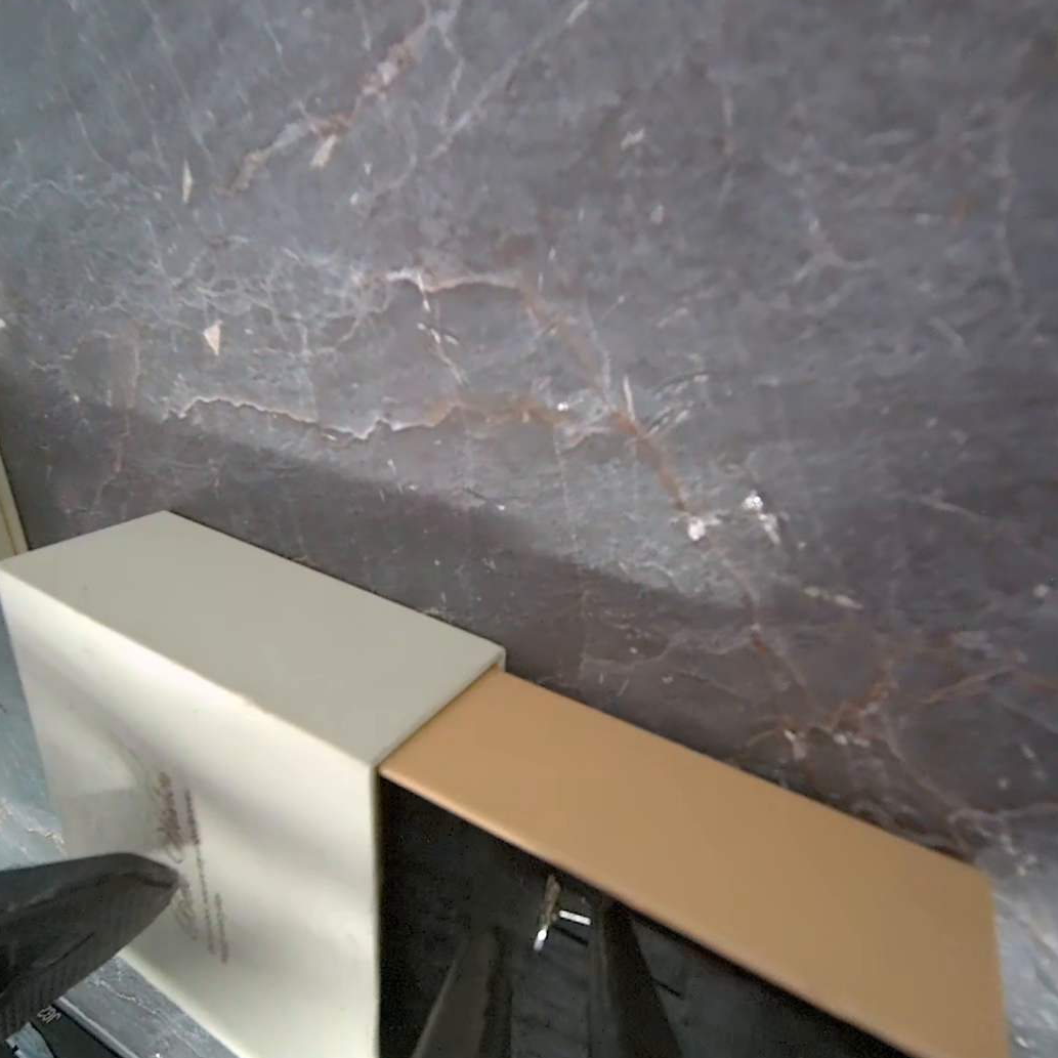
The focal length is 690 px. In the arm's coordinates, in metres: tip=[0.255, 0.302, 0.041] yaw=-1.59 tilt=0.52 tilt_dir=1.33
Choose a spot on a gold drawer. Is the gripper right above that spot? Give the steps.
Gold drawer: at (686, 832)
Going straight down, the gripper lands at: (631, 836)
Error right in the picture ~ 0.015 m
Error up in the picture ~ 0.021 m
Picture right, in the arm's axes = (cos(yaw), sin(yaw)) = (cos(-1.59), sin(-1.59)) = (-0.019, -1.000)
Picture up, in the arm's axes = (-sin(yaw), cos(yaw)) = (1.000, -0.019)
Move = error right * picture right + error up * picture up = 0.015 * (-0.019, -1.000) + 0.021 * (1.000, -0.019) = (0.021, -0.015) m
Target = tip + move = (0.255, 0.302) + (0.021, -0.015) = (0.276, 0.287) m
Length of the move = sqrt(0.021**2 + (-0.015)**2) = 0.026 m
Lined up (within 0.02 m)? 0.026 >= 0.02, so no
